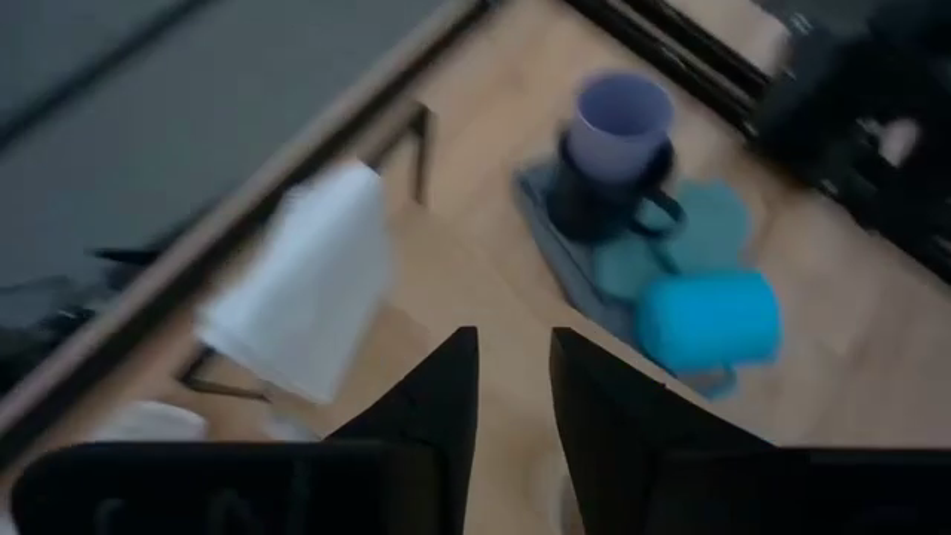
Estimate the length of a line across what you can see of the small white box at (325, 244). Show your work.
Real size ≈ 12.7 cm
Endpoints: (256, 374), (368, 166)
Size in the image = √((368 - 256)² + (374 - 166)²) = 236 px
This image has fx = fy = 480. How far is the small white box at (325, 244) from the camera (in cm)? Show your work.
Distance from the camera = focal length · real size / size in the image = 480 · 12.7 / 236 = 25.8 cm
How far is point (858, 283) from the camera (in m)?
0.523
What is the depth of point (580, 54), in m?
0.558
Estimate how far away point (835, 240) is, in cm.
53.6
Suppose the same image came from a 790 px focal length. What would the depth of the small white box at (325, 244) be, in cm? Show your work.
Distance from the camera = focal length · real size / size in the image = 790 · 12.7 / 236 = 42.5 cm
